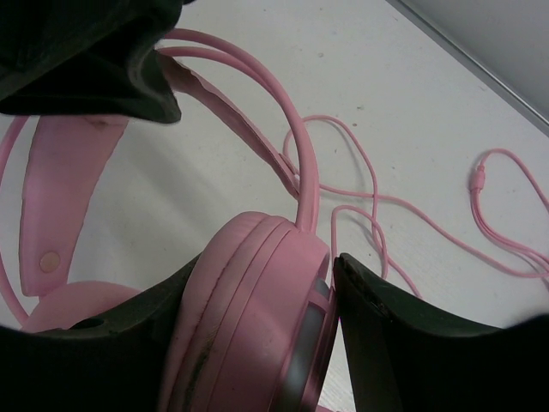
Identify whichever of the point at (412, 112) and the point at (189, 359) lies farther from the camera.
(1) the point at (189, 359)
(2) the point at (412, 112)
(2) the point at (412, 112)
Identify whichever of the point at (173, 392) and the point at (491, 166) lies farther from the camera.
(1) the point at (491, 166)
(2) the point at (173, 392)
(1) the point at (491, 166)
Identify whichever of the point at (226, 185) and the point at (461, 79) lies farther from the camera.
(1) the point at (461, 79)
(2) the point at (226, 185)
(1) the point at (461, 79)
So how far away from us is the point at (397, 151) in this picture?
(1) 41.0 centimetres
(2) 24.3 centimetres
(1) 41.0 centimetres
